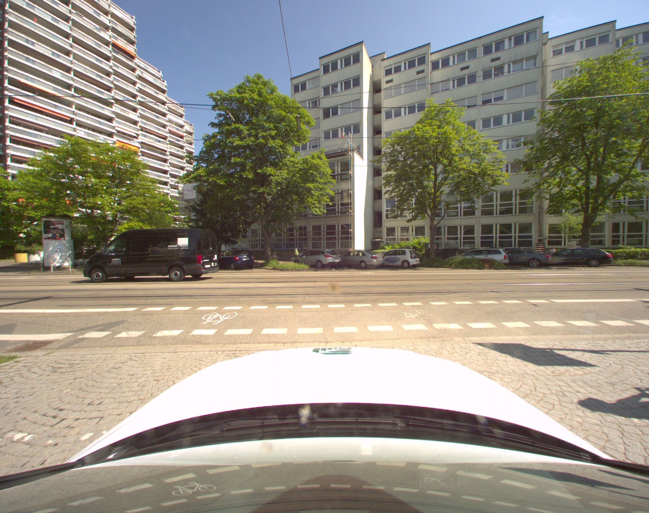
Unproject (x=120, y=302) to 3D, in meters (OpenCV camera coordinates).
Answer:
(-6.38, 1.44, 7.44)

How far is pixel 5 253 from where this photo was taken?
30.8m

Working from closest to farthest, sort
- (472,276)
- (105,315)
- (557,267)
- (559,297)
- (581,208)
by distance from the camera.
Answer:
1. (105,315)
2. (559,297)
3. (472,276)
4. (557,267)
5. (581,208)

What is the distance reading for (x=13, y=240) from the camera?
30.8 metres

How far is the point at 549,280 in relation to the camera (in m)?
10.8

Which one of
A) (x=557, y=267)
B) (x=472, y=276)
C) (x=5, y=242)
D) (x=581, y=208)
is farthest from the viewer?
(x=5, y=242)

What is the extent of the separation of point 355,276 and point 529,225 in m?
27.6

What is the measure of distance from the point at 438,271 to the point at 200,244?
46.6 feet

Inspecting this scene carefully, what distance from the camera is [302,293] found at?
8.41 meters

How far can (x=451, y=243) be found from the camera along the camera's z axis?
99.1 feet

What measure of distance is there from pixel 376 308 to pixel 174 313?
16.9 ft

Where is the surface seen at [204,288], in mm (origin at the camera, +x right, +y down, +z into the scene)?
(-4935, 1314, 9633)

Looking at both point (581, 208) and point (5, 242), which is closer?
point (581, 208)

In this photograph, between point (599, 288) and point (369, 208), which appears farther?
point (369, 208)

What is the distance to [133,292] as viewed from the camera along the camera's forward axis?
348 inches

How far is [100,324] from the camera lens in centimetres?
549

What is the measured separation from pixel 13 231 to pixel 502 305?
2067 inches

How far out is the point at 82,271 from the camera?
1777 centimetres

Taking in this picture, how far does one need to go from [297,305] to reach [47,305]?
741 cm

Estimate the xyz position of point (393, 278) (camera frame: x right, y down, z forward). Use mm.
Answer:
(3237, 1153, 12183)

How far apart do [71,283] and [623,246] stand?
4686 cm

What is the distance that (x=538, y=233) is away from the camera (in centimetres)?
2650
